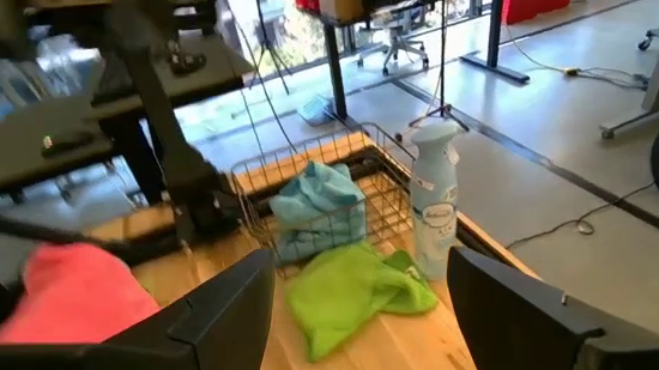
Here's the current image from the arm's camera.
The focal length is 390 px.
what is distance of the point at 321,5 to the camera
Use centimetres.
249 cm
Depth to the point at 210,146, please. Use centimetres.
297 cm
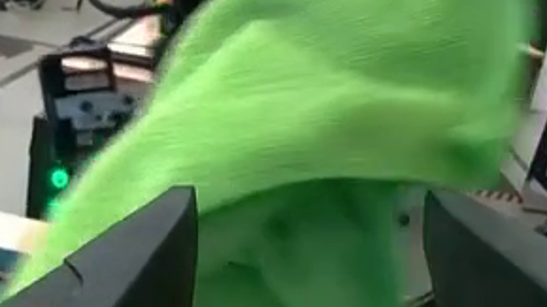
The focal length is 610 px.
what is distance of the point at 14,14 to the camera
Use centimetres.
556 cm
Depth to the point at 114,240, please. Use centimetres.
8 cm
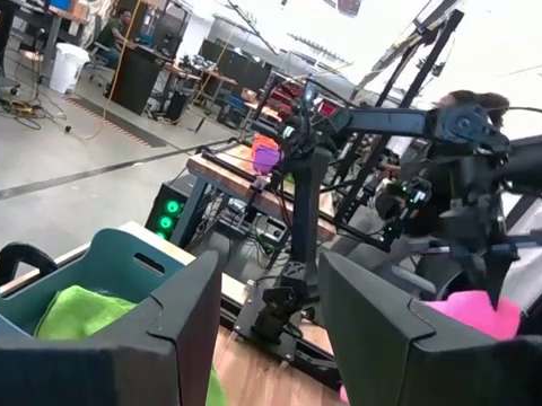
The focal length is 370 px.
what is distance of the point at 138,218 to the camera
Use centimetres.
281 cm
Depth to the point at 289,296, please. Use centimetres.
67 cm
